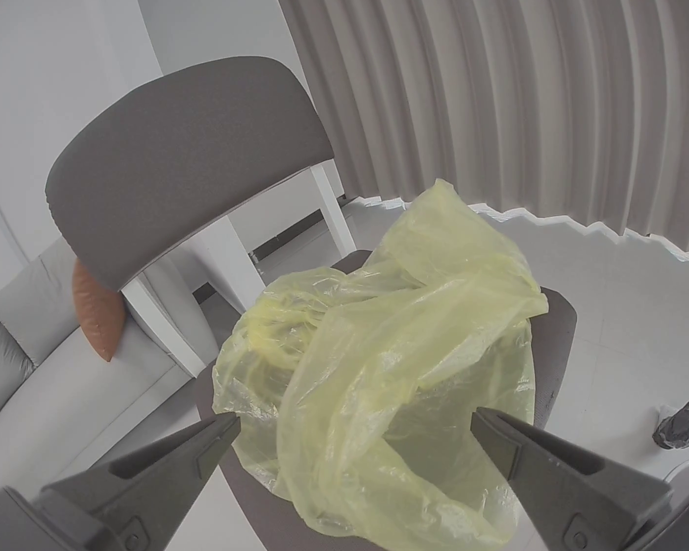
The surface at <122, 285> lies at roughly 25 centimetres from the camera.
From the viewpoint of this photo, the surface at <301, 160> is 37 centimetres away.
The camera depth at the surface at <569, 250> is 88 centimetres.
Looking through the camera, the surface at <239, 488> is about 18 centimetres away.
The direct distance between the surface at <301, 160> and the surface at <157, 191> works out to 21 centimetres.
The actual distance between the surface at <122, 285> and the surface at <569, 250> is close to 140 centimetres.
Measured from the camera, the surface at <272, 96> is 32 centimetres away.
